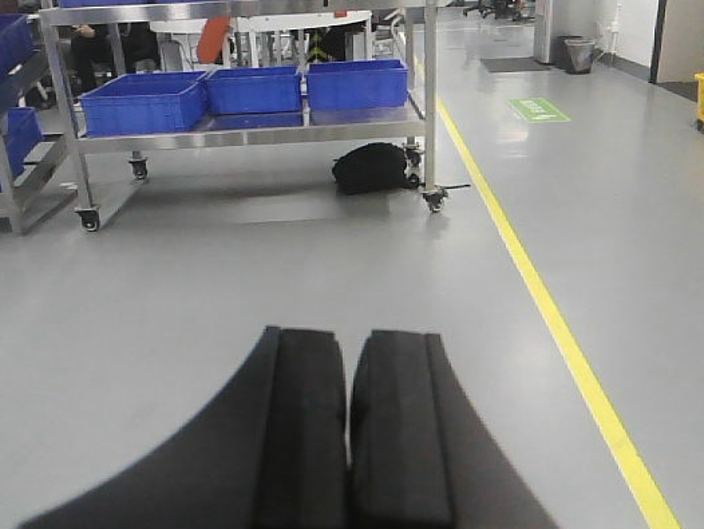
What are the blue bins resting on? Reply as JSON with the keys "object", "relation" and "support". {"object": "blue bins", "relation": "on", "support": "metal rack shelf"}
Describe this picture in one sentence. A robot's dark gripper fingers point across a shiny grey floor with a yellow line, towards a wheeled metal rack holding blue bins, with a black bag on the floor beneath it.
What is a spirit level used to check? Whether a surface is level or plumb
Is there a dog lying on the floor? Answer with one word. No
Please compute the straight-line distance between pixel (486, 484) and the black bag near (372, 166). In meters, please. 2.86
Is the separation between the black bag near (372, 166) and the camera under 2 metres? No.
